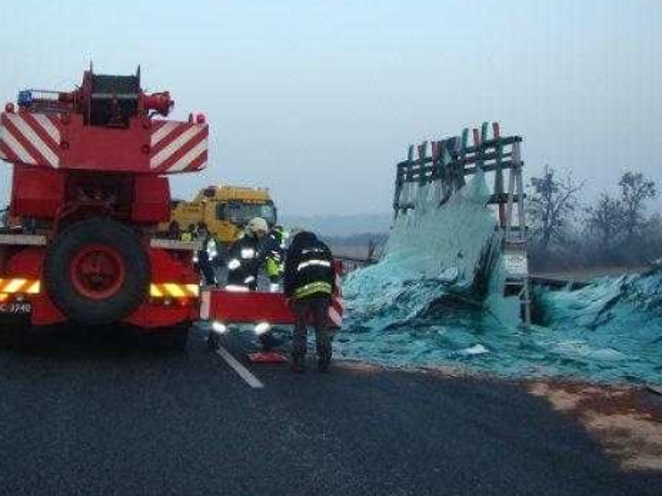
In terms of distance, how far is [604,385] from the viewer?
9.53 m

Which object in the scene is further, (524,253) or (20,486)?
(524,253)

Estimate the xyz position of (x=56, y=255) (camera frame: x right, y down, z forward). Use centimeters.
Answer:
(-292, 8, 861)

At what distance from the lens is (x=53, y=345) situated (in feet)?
33.2

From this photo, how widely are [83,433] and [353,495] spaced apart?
2.21 meters

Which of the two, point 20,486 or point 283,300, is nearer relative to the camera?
point 20,486

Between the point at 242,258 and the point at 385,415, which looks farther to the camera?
the point at 242,258

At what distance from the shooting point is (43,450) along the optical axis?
545 cm

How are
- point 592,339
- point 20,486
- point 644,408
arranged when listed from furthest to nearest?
point 592,339 > point 644,408 > point 20,486

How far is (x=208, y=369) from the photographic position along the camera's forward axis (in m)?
9.05

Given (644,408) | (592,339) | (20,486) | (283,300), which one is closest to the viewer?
(20,486)

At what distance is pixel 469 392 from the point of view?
848 cm

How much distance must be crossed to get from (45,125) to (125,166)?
39.4 inches

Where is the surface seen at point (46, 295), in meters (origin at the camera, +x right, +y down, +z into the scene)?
(-3.08, 0.51, 8.78)

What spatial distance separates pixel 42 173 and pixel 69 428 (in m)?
4.25

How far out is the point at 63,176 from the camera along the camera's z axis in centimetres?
946

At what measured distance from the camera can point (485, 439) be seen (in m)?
6.43

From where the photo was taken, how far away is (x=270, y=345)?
11.1 metres

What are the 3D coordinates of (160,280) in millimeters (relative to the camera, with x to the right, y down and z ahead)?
(-1917, 371, 9184)

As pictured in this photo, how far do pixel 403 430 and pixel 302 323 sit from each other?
317cm

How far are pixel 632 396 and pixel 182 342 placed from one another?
516 centimetres

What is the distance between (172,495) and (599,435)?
3892 millimetres

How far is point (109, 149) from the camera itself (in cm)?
923
